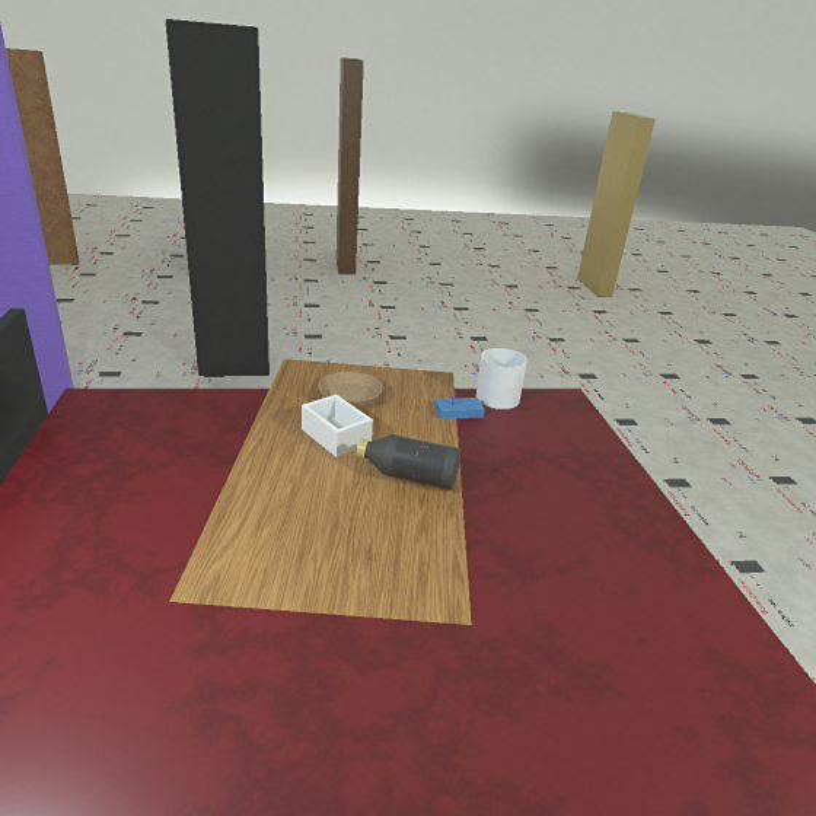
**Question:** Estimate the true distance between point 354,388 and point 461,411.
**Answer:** 8.2 inches

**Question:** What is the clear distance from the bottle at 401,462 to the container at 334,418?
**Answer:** 1.1 inches

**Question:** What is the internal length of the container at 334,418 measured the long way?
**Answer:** 3.4 inches

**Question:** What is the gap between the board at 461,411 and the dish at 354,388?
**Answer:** 3.8 inches

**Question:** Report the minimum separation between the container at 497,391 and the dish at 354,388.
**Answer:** 7.1 inches

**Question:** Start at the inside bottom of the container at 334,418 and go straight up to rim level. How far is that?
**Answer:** 1.5 inches

